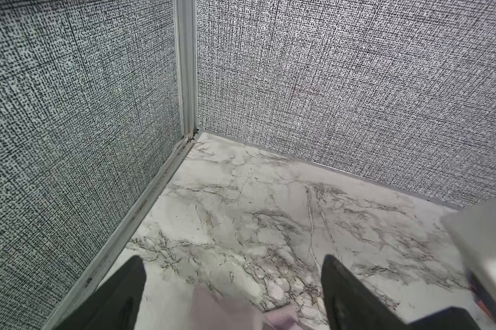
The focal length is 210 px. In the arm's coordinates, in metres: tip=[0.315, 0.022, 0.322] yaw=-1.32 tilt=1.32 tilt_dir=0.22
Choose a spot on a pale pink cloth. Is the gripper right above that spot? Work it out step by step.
Pale pink cloth: at (231, 313)
Where the gripper would land: below the picture
Error right in the picture: about 0.039 m
Error up in the picture: about 0.053 m
Picture right, in the arm's axes = (cos(yaw), sin(yaw)) = (cos(-1.32), sin(-1.32)) = (0.248, -0.969)
Picture up, in the arm's axes = (-sin(yaw), cos(yaw)) = (0.969, 0.248)
Move = error right * picture right + error up * picture up = 0.039 * (0.248, -0.969) + 0.053 * (0.969, 0.248) = (0.061, -0.025) m
New position = tip + move = (0.315, 0.022) + (0.061, -0.025) = (0.376, -0.003) m
Distance to move = sqrt(0.061^2 + (-0.025)^2) = 0.066 m
Lined up (within 0.02 m)? 0.066 >= 0.02, so no
